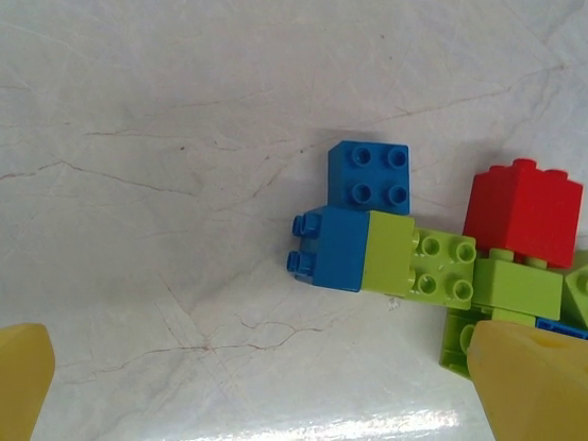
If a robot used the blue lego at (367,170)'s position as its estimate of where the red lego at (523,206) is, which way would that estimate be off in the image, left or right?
Left
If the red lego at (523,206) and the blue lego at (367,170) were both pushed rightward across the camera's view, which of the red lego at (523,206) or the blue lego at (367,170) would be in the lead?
The red lego
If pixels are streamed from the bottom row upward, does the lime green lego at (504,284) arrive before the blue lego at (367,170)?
Yes
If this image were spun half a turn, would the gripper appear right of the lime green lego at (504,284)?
Yes
